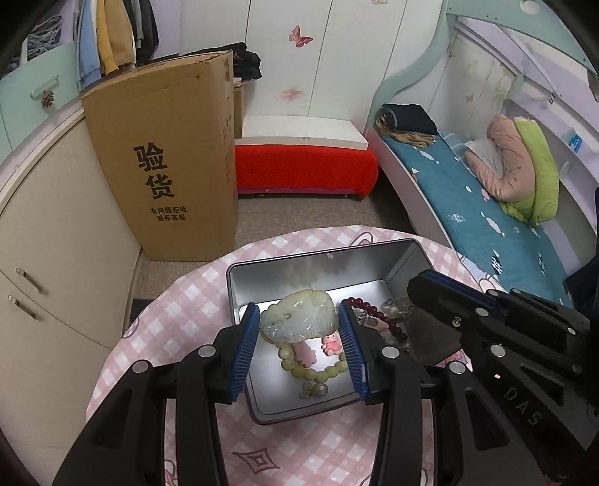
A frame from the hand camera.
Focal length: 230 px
[request] is the point at (188, 228) closer than 700mm to the camera
Yes or no?
[reply] no
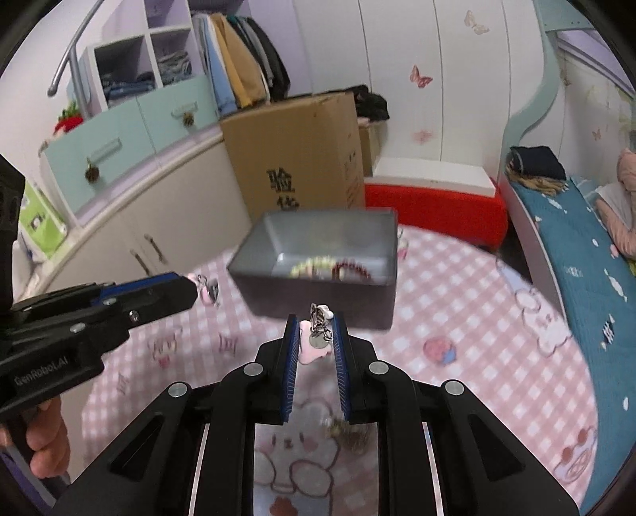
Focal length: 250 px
[request] is the point at (460, 113) closer than 760mm to the camera
Yes or no?
[reply] no
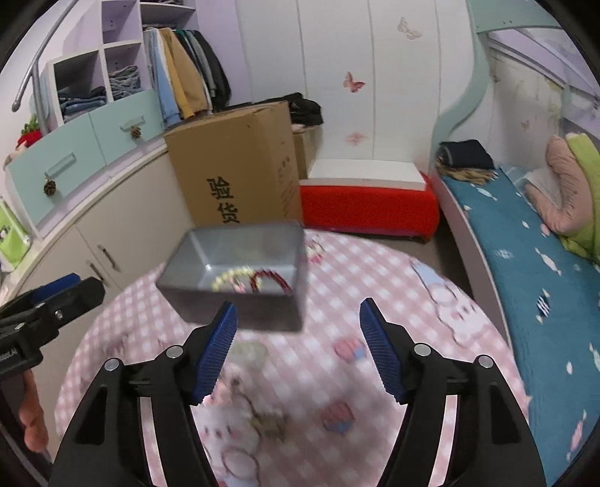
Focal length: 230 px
[request] is the point at (242, 313) closer than 110mm to the camera
Yes or no?
[reply] no
